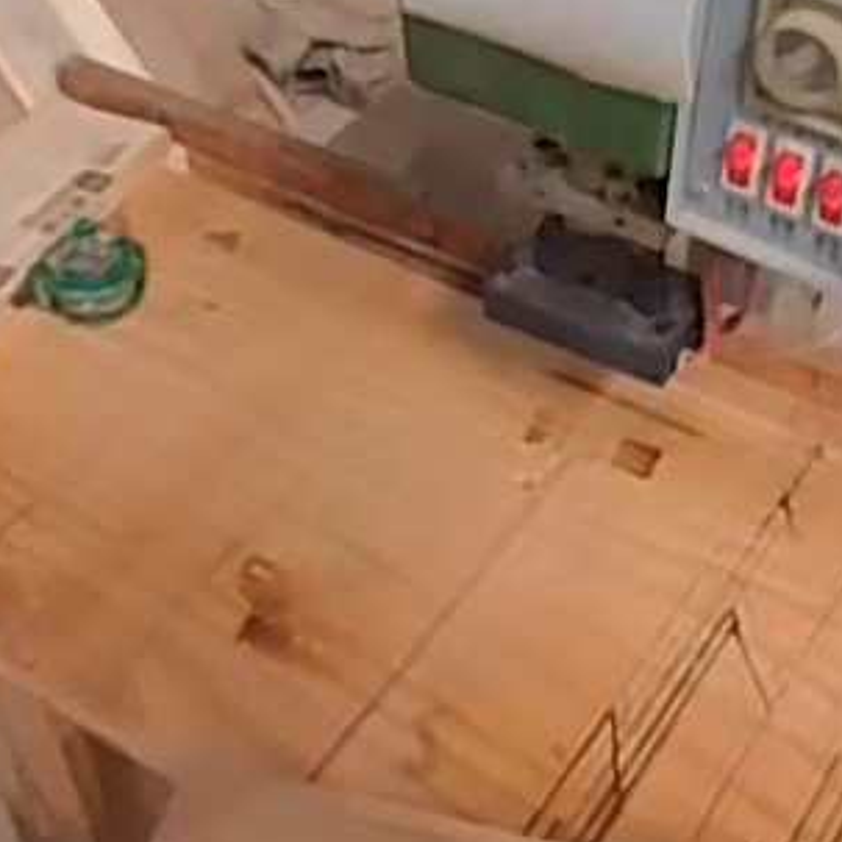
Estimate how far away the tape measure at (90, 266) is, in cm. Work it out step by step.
Edges: (15, 295), (145, 295)
Real span ≈ 7.2 cm
Span in the image = 145 - 15 = 130 px
Focal length ≈ 1560 px
Depth = focal length · real span / span in the image = 1560 · 7.2 / 130 = 86.4 cm
